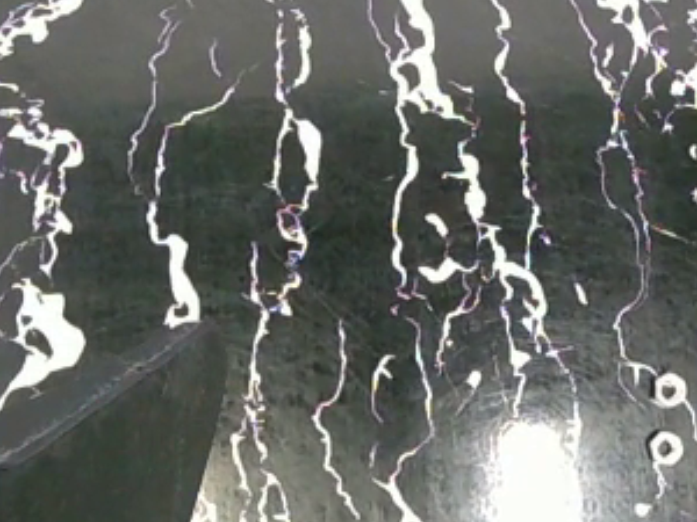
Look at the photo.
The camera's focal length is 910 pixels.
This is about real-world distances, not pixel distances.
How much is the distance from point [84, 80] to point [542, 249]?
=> approximately 208 millimetres
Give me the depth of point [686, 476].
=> approximately 372 millimetres
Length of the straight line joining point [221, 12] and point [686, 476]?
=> approximately 285 millimetres
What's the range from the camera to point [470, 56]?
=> approximately 402 millimetres
